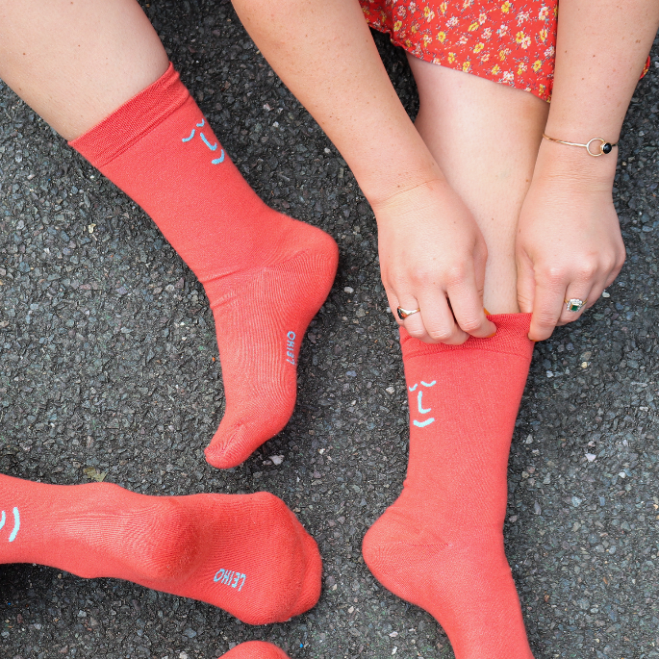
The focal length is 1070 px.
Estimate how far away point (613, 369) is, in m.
0.929
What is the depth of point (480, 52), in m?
0.830
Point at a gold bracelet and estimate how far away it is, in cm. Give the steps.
Pixel: (588, 145)
Endpoints: (543, 138), (615, 146)
Size in the image = √((615 - 543)² + (146 - 138)²) = 72 px
Actual size ≈ 5.6 cm
Distance from the camera = focal length · actual size / size in the image = 1070 · 5.6 / 72 = 83.2 cm
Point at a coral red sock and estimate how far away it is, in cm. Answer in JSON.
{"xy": [467, 525], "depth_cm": 87.3}
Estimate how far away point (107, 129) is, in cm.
83.1
